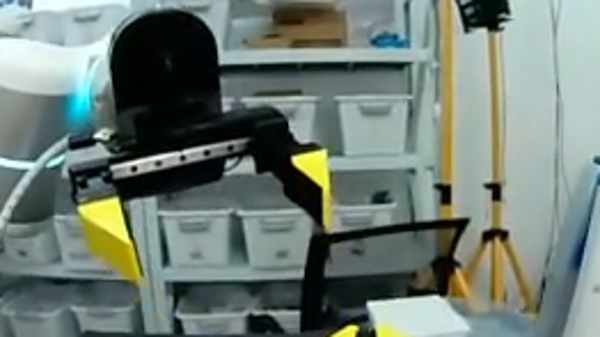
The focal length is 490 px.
Query: To pick up the small white box @ 372,118, how wide is it across in m? Return JSON.
Result: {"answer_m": 0.26}
Query: Could you estimate how far the small white box @ 372,118 is from the camera in m? Return JSON.
Result: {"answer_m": 1.85}
